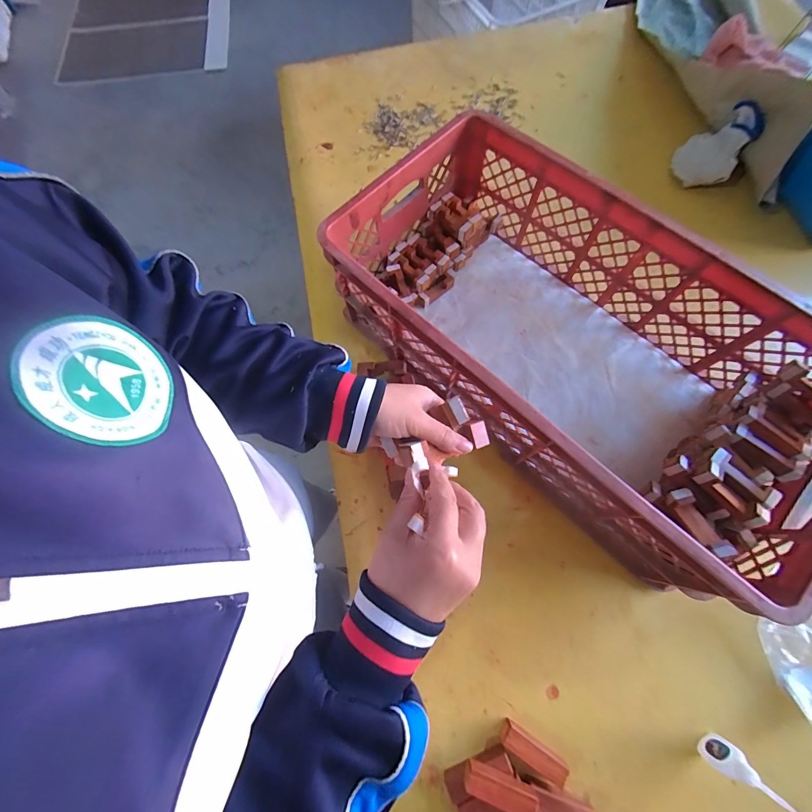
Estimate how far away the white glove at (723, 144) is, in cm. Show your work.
Endpoints: (675, 179), (764, 115)
Real span ≈ 20.1 cm
Span in the image = √((764 − 675)² + (179 − 115)²) = 110 px
Focal length ≈ 360 px
Depth = focal length × real span / span in the image = 360 × 20.1 / 110 = 65.8 cm
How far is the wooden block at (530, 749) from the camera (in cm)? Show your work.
Endpoints: (499, 733), (565, 784)
Real span ≈ 9.7 cm
Span in the image = √((565 − 499)² + (784 − 733)²) = 83 px
Depth = focal length × real span / span in the image = 360 × 9.7 / 83 = 42.1 cm
